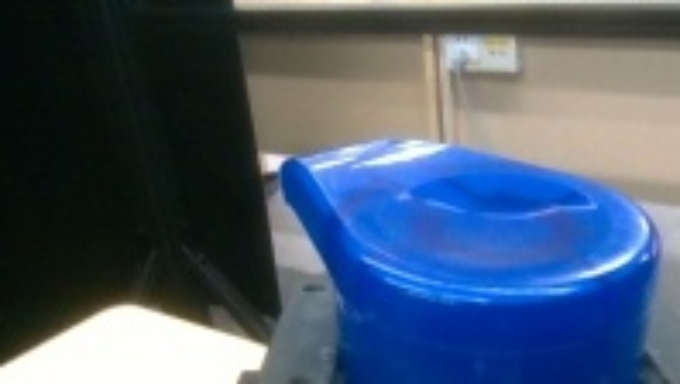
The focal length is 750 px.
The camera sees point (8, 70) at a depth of 136 cm.
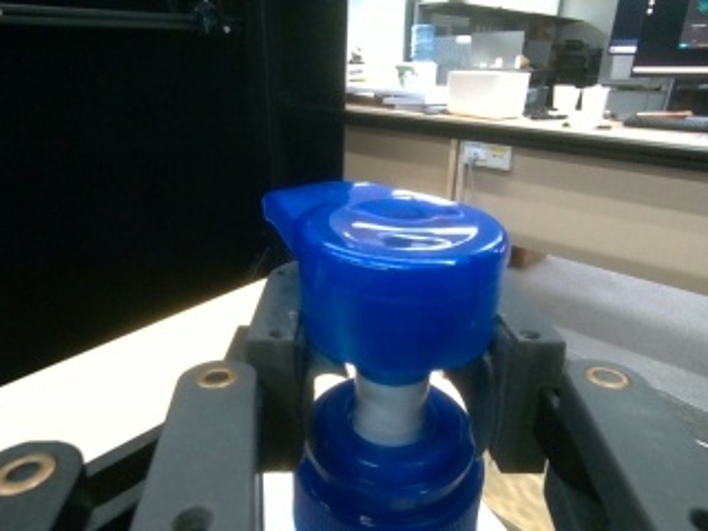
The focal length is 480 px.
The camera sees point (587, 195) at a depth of 140 cm.
